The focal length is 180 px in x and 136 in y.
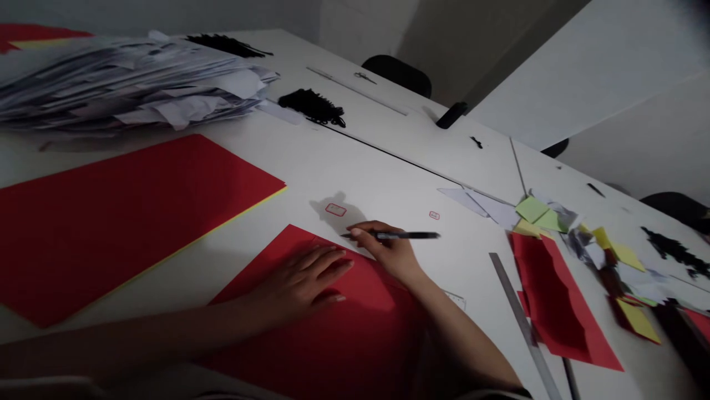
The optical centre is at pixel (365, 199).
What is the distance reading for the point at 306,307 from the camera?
0.700 ft

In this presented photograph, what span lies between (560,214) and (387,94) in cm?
84.2

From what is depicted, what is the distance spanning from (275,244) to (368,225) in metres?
0.155

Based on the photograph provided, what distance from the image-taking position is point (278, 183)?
325mm

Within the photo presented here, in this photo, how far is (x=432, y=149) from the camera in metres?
0.565

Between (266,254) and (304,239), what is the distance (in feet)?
0.194

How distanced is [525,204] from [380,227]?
1.922 ft

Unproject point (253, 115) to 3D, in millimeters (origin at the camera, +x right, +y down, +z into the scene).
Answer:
(-260, -259, 405)

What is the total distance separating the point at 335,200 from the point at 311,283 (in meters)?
0.189

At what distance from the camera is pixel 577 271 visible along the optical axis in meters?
0.514

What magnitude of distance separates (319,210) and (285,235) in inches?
3.14

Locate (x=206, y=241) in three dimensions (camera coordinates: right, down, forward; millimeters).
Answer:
(-226, 78, 247)

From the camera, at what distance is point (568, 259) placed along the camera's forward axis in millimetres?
519

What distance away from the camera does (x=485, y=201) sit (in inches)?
20.07

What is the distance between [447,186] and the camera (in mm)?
490

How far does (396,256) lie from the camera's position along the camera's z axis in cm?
22.4

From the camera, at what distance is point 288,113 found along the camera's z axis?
0.440 m

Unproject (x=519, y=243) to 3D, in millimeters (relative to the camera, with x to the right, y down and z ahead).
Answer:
(399, 150, 455)
